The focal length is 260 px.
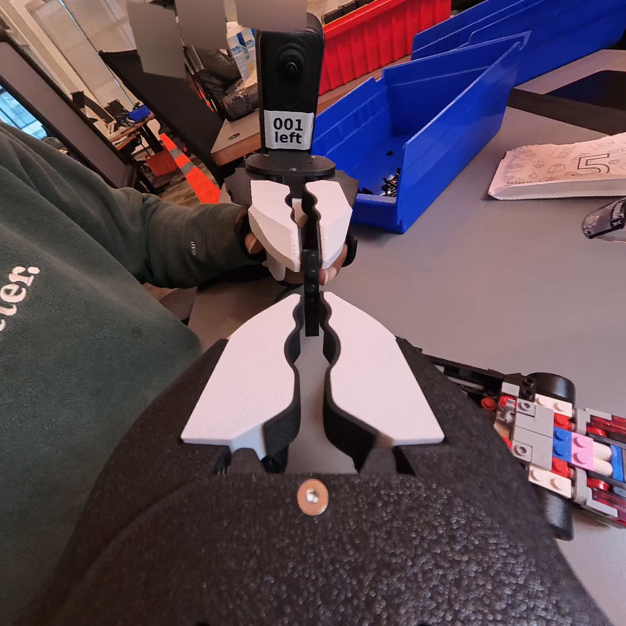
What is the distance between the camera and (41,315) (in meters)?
0.182

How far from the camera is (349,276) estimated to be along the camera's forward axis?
0.302m

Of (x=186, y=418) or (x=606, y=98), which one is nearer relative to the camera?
(x=186, y=418)

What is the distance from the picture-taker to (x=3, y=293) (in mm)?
170

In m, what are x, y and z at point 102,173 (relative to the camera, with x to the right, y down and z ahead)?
(-0.460, -0.305, 0.573)

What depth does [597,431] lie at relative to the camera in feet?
0.445

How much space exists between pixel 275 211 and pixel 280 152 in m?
0.108

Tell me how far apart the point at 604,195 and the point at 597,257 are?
9.0 centimetres

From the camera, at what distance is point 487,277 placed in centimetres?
24.1

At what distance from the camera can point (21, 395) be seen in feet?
0.512

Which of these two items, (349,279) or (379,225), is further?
(379,225)

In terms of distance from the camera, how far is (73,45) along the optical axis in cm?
428.6

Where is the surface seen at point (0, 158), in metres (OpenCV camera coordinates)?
(-0.265, -0.131, 0.223)

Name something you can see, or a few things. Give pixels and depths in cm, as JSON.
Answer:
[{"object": "blue bin", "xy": [440, 135], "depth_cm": 27.3}, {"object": "printed paper bag", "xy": [558, 172], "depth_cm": 29.1}]

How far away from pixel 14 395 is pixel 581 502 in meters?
0.304

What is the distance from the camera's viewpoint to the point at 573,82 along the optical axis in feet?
1.355

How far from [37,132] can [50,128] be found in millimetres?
5799
